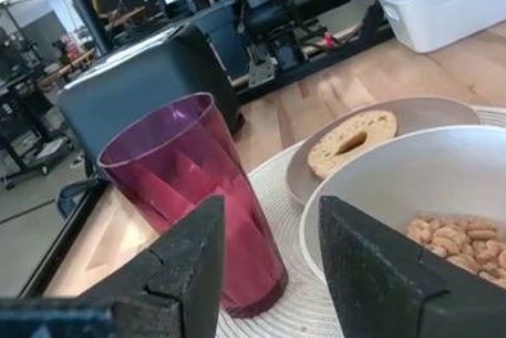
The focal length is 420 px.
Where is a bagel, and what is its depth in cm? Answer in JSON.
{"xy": [366, 130], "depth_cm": 42.9}
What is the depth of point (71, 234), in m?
0.587
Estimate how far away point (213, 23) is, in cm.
111.8
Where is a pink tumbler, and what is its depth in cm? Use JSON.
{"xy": [170, 161], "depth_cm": 25.0}
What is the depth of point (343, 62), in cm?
71.0
